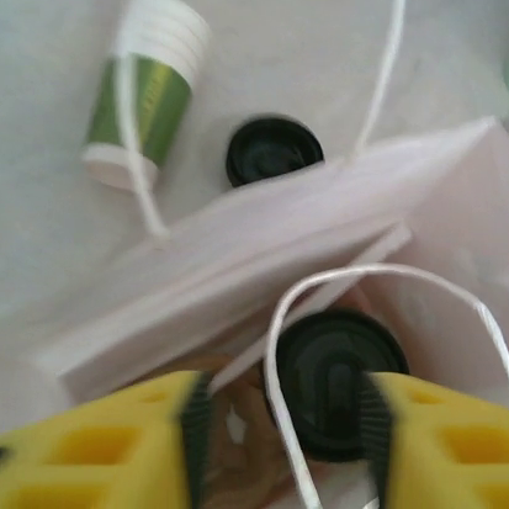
Input: Which side, left or right, should the arm veer to deliberately nudge the takeout coffee seen at (334,380)?
Output: right
Input: Adding atmospheric haze in post, where far objects fade toward gray, which of the takeout coffee seen at (334,380) or the loose lid seen at (272,150) would keep more of its original color?
Output: the takeout coffee
Input: Suppose the photo is turned upside down. Does the loose lid seen at (272,150) end up nearer the top than the takeout coffee seen at (334,380)?
Output: no
